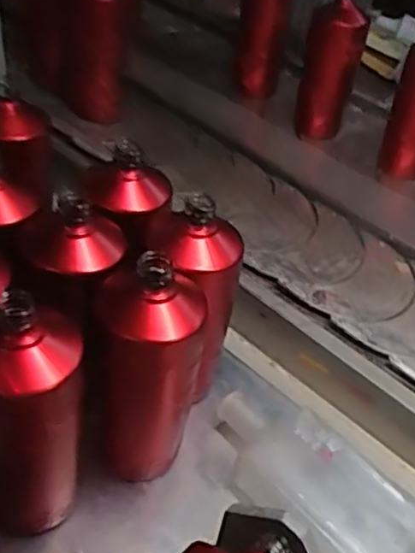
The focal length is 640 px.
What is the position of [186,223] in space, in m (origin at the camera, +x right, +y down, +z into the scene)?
(-0.016, -0.043, 0.522)

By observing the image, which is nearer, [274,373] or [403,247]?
[274,373]

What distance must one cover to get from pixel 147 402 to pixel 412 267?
444mm

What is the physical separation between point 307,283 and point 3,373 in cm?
43.0

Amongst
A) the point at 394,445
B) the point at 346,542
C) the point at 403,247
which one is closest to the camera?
the point at 346,542

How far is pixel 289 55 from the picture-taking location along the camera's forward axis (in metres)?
1.01

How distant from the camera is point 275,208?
2.826ft

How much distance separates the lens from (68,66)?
974 millimetres

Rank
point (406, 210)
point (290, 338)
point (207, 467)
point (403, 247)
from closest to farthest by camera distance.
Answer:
point (207, 467)
point (290, 338)
point (403, 247)
point (406, 210)

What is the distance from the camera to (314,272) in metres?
0.78

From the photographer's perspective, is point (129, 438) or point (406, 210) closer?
point (129, 438)

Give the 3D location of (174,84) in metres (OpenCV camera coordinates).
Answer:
(-0.047, -0.281, 0.954)

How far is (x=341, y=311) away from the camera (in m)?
0.72

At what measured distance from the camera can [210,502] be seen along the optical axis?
0.56 meters

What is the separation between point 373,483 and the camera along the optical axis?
542mm

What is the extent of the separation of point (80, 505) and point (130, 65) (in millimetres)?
637

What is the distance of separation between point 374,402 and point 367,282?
0.18m

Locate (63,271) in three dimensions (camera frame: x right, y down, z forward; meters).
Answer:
(-0.108, -0.004, 0.492)

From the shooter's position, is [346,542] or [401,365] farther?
[401,365]

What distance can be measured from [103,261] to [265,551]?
0.24 m

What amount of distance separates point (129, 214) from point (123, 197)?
16 mm

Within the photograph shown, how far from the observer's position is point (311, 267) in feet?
2.55

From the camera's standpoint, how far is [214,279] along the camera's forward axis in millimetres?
520
